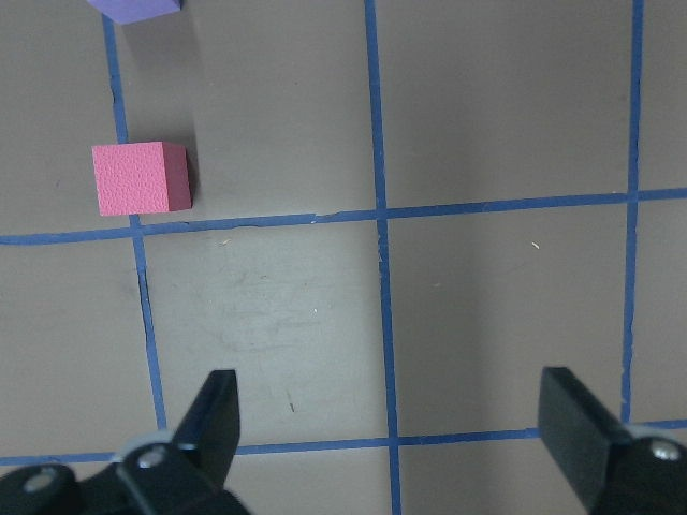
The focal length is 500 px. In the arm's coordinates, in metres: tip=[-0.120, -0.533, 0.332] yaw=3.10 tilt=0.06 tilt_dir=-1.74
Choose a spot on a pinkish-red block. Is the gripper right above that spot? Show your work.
Pinkish-red block: pixel (142, 177)
Going straight down, the gripper lands at: (369, 245)
Gap right in the image ≈ -0.191 m
Gap up in the image ≈ 0.068 m
Image right, in the arm's axes = (cos(yaw), sin(yaw)) = (cos(3.10), sin(3.10)) = (-0.999, 0.042)
Image up, in the arm's axes = (-sin(yaw), cos(yaw)) = (-0.042, -0.999)
Move = gap right · image right + gap up · image up = -0.191 · (-0.999, 0.042) + 0.068 · (-0.042, -0.999) = (0.188, -0.076) m
New position = tip + move = (-0.120, -0.533) + (0.188, -0.076) = (0.068, -0.609) m
Distance to move = √(0.188² + (-0.076)²) = 0.203 m
Lined up (within 0.02 m)? 0.203 ≥ 0.02, so no
